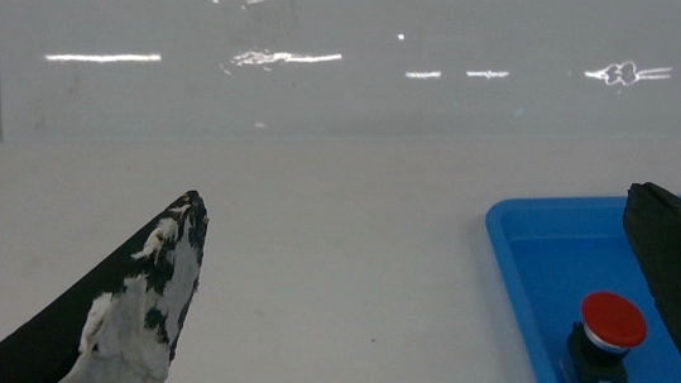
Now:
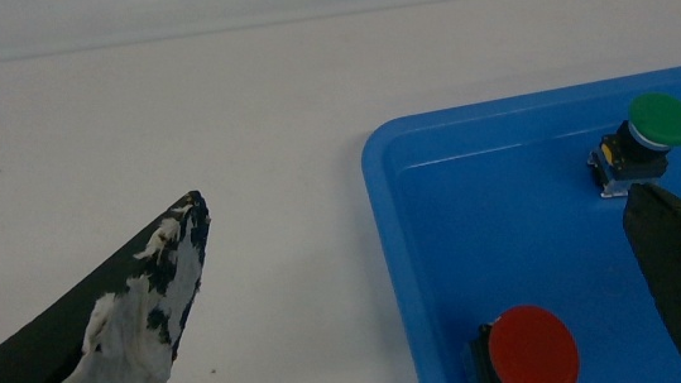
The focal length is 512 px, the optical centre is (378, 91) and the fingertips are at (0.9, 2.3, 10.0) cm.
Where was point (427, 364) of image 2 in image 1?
[538, 357]
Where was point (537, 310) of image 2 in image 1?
[614, 295]
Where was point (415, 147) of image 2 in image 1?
[524, 220]
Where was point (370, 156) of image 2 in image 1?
[492, 217]
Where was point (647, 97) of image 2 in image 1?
out of view
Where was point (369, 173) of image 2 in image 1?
[492, 227]
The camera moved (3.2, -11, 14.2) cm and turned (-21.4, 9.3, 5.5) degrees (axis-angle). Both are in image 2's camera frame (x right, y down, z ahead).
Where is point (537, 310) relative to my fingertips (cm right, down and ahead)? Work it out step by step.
Same point in image 1: (614, 295)
Lens distortion: small
With the camera's turn undone = (614, 295) rotated by (21.4, -9.3, -5.5) degrees = (515, 72)
Parallax in y = 72 - 310 = -238 px
Pixels from centre = 72 - 91 = -19 px
Depth = (focal length × move down - pixels from centre × move ahead) / parallax = (512 × (-11) - (-19) × 14.2) / (-238) = (-5632 - (-269.8)) / (-238) = -5362.2 / (-238) = 22.5 cm
Right of the camera = (x - centre x) × depth / focal length = (537 - 378) × 22.5 / 512 = 7.0 cm
Down from the camera = (y - centre y) × depth / focal length = (310 - 91) × 22.5 / 512 = 9.6 cm
From the fingertips = (right, down, depth) - fingertips = (7.0, 9.6, 22.5) - (0.9, 2.3, 10.0) = (6.1, 7.3, 12.5) cm
Between the fingers? no
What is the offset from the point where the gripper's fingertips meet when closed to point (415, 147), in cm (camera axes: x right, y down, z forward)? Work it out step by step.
Same point in image 1: (524, 220)
Lens distortion: small
With the camera's turn undone = (524, 220) rotated by (21.4, -9.3, -5.5) degrees = (437, 15)
Parallax in y = 15 - 147 = -132 px
Pixels from centre = 15 - 91 = -76 px
Depth = (focal length × move down - pixels from centre × move ahead) / parallax = (512 × (-11) - (-76) × 14.2) / (-132) = (-5632 - (-1079.2)) / (-132) = -4552.8 / (-132) = 34.5 cm
Right of the camera = (x - centre x) × depth / focal length = (415 - 378) × 34.5 / 512 = 2.5 cm
Down from the camera = (y - centre y) × depth / focal length = (147 - 91) × 34.5 / 512 = 3.8 cm
From the fingertips = (right, down, depth) - fingertips = (2.5, 3.8, 34.5) - (0.9, 2.3, 10.0) = (1.6, 1.5, 24.5) cm
Between the fingers? no
